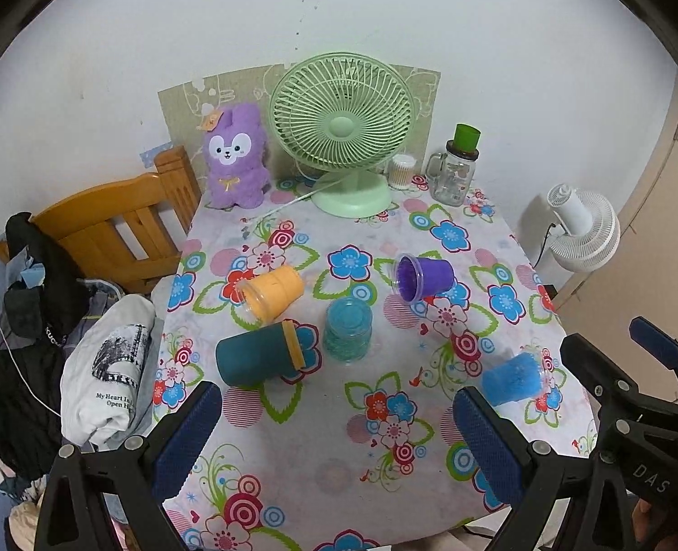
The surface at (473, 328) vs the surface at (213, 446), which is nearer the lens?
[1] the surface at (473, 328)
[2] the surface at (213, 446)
2
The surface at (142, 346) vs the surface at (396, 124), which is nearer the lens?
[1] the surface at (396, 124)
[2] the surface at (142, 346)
1
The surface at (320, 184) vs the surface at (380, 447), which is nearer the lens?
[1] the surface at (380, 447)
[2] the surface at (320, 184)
1
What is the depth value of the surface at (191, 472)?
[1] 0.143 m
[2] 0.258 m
2
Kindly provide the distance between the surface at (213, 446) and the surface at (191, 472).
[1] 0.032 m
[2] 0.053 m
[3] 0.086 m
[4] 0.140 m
2
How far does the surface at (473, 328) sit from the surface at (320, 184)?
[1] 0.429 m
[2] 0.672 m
1
